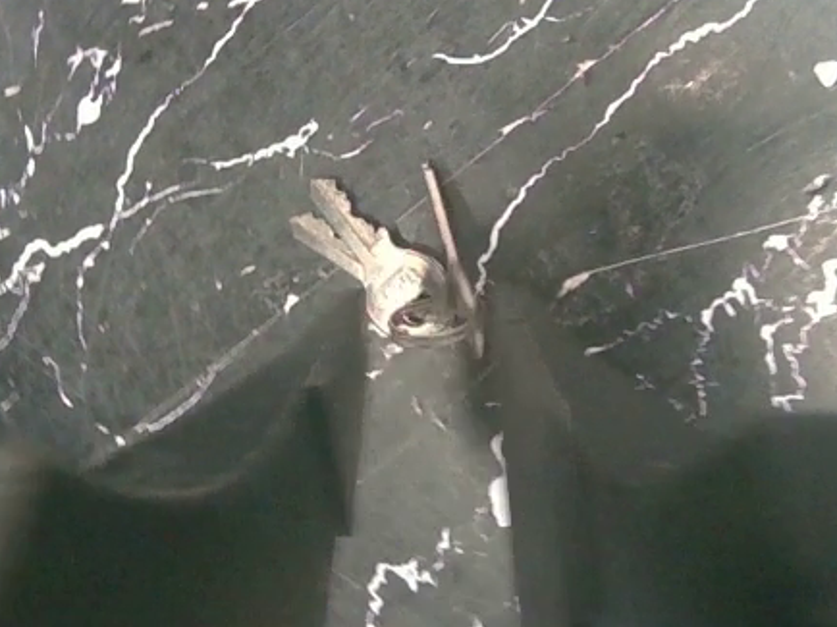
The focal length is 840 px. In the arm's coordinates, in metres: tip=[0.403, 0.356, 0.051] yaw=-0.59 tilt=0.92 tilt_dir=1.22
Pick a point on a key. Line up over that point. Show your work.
Key: at (398, 272)
Going straight down, the gripper lands at: (441, 281)
Error right in the picture ~ -0.010 m
Error up in the picture ~ 0.002 m
Picture right, in the arm's axes = (cos(yaw), sin(yaw)) = (cos(-0.59), sin(-0.59)) = (0.831, -0.556)
Picture up, in the arm's axes = (-sin(yaw), cos(yaw)) = (0.556, 0.831)
Move = error right * picture right + error up * picture up = -0.010 * (0.831, -0.556) + 0.002 * (0.556, 0.831) = (-0.007, 0.007) m
New position = tip + move = (0.403, 0.356) + (-0.007, 0.007) = (0.396, 0.363) m
Distance to move = sqrt((-0.007)**2 + 0.007**2) = 0.010 m
Lined up before moving (within 0.02 m)? 0.010 < 0.02, so yes
